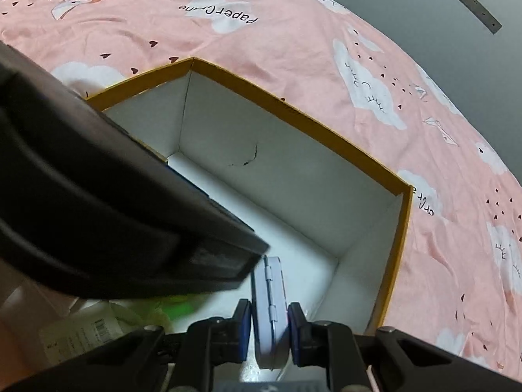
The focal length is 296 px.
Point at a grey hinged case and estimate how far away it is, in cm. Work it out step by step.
Location: (270, 307)
Endpoints: (253, 314), (287, 311)
Apparent size = sqrt((287 - 253)^2 + (314 - 311)^2) = 34 px
Actual size ≈ 1.4 cm
Depth = focal length * actual size / apparent size = 296 * 1.4 / 34 = 12.2 cm
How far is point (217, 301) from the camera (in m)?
0.225
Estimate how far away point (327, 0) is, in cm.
85.8
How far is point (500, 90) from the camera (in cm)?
121.6
